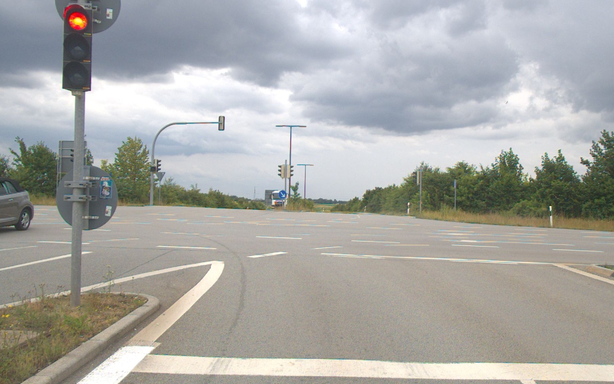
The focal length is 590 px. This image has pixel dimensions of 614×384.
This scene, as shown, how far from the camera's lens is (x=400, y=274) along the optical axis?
11.1m

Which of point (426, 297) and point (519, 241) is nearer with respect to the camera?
point (426, 297)

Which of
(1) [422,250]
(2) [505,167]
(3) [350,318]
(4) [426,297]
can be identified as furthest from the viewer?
(2) [505,167]

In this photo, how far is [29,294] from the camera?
8310 millimetres

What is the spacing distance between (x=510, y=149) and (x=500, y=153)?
80 centimetres

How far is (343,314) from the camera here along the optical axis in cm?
736

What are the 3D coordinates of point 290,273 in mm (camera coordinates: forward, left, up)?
(10803, 293, -1413)

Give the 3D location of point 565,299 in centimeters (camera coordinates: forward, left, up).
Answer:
(869, -387, -154)

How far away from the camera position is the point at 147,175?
49.4 m

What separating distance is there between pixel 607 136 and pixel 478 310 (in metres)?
40.1

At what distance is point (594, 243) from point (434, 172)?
31.5 metres

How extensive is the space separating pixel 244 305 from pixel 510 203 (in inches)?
1600

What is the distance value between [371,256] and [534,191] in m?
36.0

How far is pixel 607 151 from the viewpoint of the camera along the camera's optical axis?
42.7 m

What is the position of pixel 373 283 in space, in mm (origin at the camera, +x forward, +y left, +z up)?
(9850, -1118, -1471)

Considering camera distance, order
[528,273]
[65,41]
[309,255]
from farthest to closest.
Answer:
[309,255] > [528,273] > [65,41]

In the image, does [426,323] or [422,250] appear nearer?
[426,323]

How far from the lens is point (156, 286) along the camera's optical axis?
896 centimetres

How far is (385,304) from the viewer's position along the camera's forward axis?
26.8 ft

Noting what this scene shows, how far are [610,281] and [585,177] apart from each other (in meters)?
34.5

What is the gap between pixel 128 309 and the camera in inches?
277

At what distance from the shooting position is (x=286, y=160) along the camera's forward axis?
43901 millimetres

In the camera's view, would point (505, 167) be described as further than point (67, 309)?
Yes
